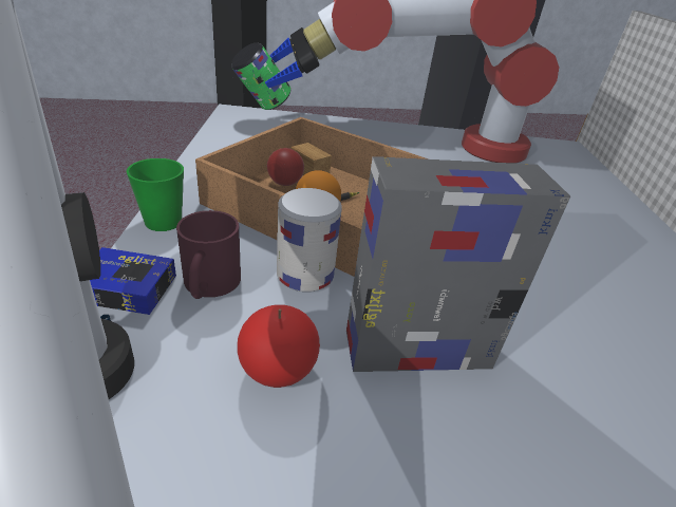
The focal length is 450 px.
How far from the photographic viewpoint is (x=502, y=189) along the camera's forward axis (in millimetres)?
361

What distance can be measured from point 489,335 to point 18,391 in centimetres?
39.8

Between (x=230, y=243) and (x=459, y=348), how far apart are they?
0.273 meters

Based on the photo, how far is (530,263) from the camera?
15.89 inches

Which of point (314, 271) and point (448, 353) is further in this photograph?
point (314, 271)

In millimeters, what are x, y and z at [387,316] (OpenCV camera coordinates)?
(46, 59, 424)

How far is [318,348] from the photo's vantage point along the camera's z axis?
43.3 cm

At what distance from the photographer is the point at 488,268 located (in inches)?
15.83

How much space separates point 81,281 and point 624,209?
0.878 m

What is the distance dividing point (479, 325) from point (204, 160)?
1.476 ft

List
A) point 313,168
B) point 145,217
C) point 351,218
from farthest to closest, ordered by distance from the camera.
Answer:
1. point 313,168
2. point 351,218
3. point 145,217

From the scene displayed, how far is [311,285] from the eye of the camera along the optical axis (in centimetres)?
55.2

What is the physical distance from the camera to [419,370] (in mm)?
477

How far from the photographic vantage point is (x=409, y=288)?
40.7cm

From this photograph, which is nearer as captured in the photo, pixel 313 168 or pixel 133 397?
pixel 133 397

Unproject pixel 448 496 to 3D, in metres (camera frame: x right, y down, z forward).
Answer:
(0.091, 0.201, 0.373)

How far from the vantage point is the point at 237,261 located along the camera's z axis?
0.537 meters
